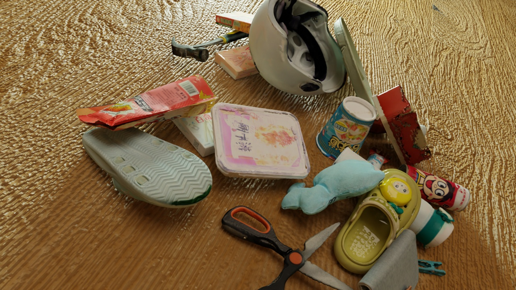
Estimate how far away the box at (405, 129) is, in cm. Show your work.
Edges: (387, 91), (419, 162)
Actual size ~ 15.9 cm
Size in the image = sqrt((419 - 387)**2 + (162 - 91)**2) = 78 px
Focal length ~ 370 px
Distance = focal length * actual size / size in the image = 370 * 15.9 / 78 = 75.4 cm
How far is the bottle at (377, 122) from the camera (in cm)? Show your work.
Edges: (345, 99), (422, 129)
Actual size ~ 18.8 cm
Size in the image = sqrt((422 - 345)**2 + (129 - 99)**2) = 83 px
Distance = focal length * actual size / size in the image = 370 * 18.8 / 83 = 83.8 cm
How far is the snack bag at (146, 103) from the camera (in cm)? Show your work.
Edges: (85, 123), (210, 87)
Actual size ~ 21.7 cm
Size in the image = sqrt((210 - 85)**2 + (123 - 87)**2) = 130 px
Distance = focal length * actual size / size in the image = 370 * 21.7 / 130 = 61.8 cm
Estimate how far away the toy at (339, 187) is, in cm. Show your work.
Edges: (281, 207), (375, 168)
Actual size ~ 16.8 cm
Size in the image = sqrt((375 - 281)**2 + (207 - 168)**2) = 102 px
Distance = focal length * actual size / size in the image = 370 * 16.8 / 102 = 60.9 cm
